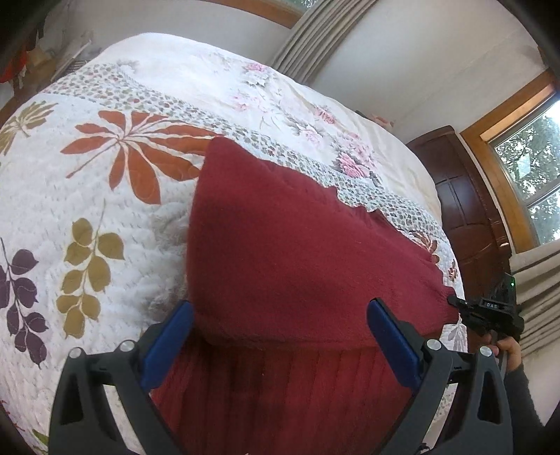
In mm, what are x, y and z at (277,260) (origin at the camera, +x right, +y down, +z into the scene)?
(-1, 17, 169)

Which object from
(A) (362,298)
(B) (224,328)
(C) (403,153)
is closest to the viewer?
(B) (224,328)

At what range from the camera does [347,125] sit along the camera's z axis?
35.96 inches

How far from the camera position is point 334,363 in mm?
163

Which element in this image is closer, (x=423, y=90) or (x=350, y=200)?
(x=350, y=200)

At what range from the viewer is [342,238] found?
0.21 meters

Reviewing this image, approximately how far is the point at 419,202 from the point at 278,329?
104.0 cm

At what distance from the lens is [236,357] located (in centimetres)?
13.9

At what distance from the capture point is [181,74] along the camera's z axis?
577mm

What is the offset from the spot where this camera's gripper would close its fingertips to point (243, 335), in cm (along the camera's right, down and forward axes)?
(-2.6, 3.4, 1.0)

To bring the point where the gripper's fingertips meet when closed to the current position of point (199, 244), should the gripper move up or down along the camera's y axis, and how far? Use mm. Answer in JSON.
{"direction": "up", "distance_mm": 31}

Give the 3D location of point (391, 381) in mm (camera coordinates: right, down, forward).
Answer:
(128, 164, 181)

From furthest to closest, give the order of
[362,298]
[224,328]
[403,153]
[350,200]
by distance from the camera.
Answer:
[403,153], [350,200], [362,298], [224,328]

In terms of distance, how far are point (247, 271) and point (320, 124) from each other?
33.74 inches

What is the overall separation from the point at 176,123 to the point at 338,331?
0.28 meters

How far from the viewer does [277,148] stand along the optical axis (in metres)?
0.35

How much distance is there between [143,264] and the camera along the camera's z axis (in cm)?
15.1

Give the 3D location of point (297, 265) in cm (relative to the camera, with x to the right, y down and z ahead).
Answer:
(1.5, 2.2, 17.5)

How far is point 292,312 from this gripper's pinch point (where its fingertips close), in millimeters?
40

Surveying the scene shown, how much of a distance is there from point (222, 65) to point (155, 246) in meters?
0.96

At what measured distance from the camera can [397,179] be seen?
0.89 meters

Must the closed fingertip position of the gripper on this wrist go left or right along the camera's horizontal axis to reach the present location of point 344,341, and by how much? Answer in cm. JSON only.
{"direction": "right", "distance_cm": 5.9}

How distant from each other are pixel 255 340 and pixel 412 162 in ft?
4.18

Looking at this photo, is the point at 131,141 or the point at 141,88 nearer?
the point at 131,141

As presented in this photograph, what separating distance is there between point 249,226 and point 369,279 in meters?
0.14

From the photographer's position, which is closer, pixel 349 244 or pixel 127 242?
pixel 127 242

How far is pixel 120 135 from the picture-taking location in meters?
0.15
